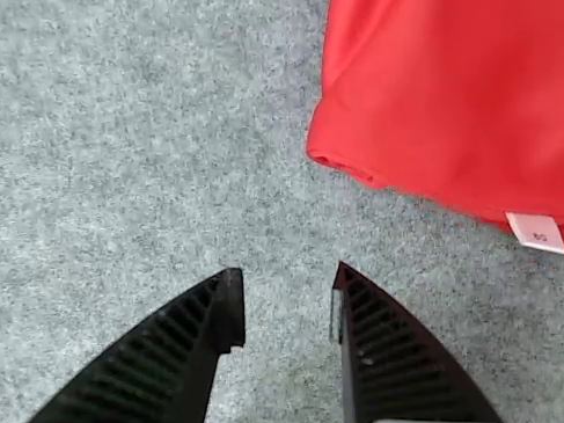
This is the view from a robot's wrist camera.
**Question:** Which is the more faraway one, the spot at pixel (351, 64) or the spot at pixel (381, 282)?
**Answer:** The spot at pixel (381, 282).

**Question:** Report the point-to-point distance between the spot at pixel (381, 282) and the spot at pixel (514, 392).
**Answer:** ~0.080 m.

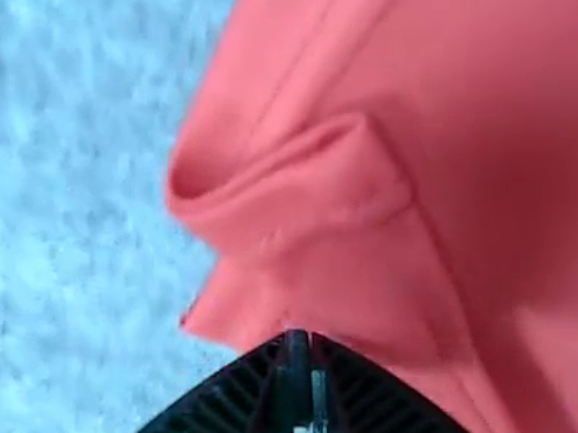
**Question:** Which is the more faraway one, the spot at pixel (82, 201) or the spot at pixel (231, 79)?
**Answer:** The spot at pixel (82, 201).

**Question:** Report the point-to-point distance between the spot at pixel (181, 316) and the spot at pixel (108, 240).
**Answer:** ~0.025 m.

